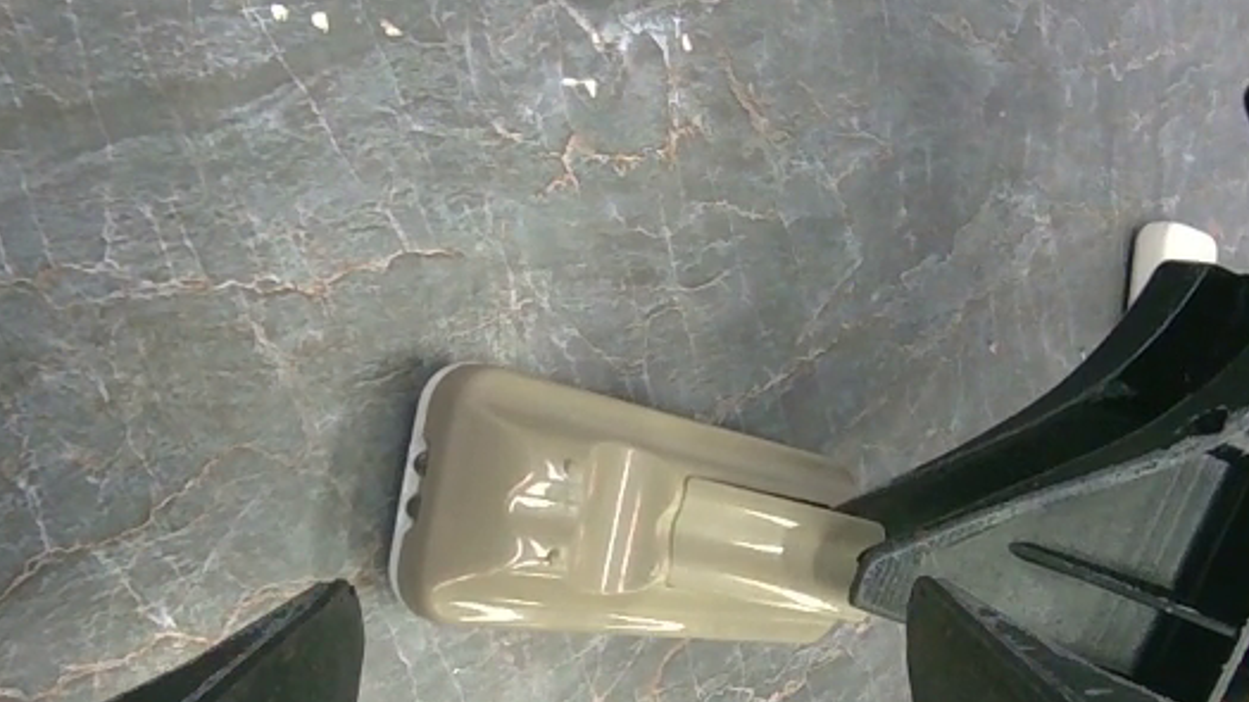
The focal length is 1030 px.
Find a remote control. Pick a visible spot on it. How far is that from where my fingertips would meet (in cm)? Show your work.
Where the fingertips would meet: at (630, 603), depth ≈ 14.9 cm
Remote control: at (572, 534), depth ≈ 19.9 cm
Forward = object depth − fingertip depth = 19.9 − 14.9 = 5.0 cm
Right of the fingertips ≈ -1.2 cm
Down from the fingertips ≈ -0.7 cm
Total distance = √(forward² + right² + down²) = √(5.0² + (-1.2)² + (-0.7)²) = 5.2 cm
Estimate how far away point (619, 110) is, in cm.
22.2
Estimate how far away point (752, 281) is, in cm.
25.8
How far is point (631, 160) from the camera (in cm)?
22.6
